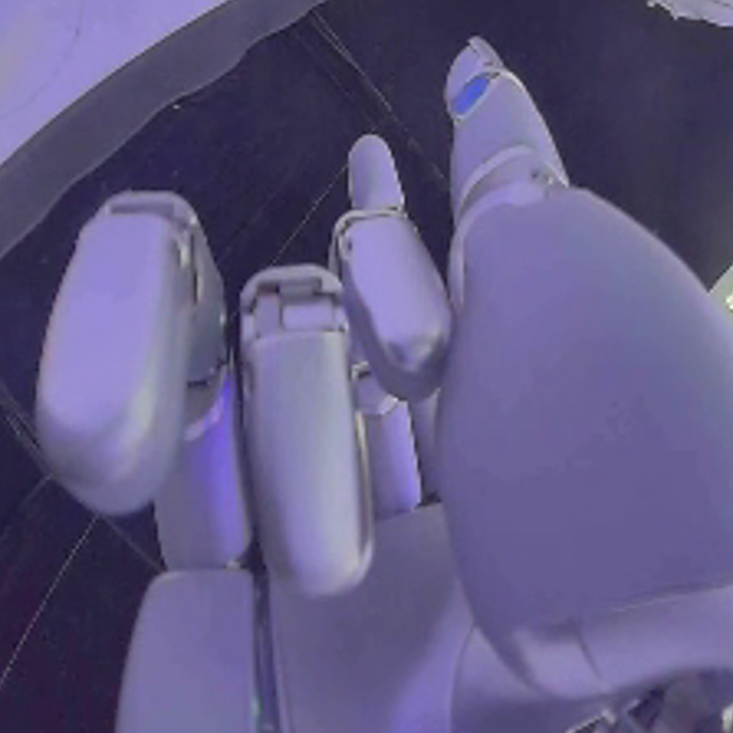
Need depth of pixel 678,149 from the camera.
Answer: Its depth is about 84.4 cm.
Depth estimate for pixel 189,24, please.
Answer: Its depth is about 23.9 cm.
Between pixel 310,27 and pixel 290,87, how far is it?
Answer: Around 12.8 cm, point to point.
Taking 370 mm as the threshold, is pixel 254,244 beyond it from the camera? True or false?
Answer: true
